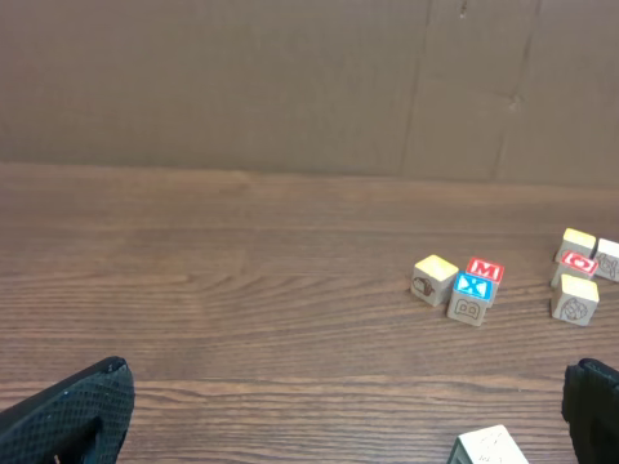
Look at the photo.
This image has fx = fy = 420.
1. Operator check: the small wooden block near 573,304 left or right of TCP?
right
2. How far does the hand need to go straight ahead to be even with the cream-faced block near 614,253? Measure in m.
0.308
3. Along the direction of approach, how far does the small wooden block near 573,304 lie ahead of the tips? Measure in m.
0.231
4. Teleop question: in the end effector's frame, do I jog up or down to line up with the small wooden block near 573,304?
down
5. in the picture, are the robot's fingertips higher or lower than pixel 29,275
lower
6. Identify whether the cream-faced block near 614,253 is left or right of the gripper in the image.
right
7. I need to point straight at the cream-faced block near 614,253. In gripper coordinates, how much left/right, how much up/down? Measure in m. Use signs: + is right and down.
(0.279, 0.136)
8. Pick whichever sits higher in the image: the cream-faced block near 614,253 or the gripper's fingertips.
the cream-faced block near 614,253
